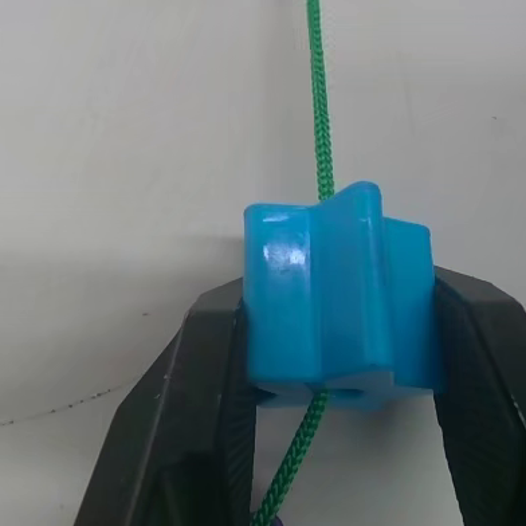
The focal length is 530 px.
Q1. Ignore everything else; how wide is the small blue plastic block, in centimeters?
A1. The width of the small blue plastic block is 3 centimeters.

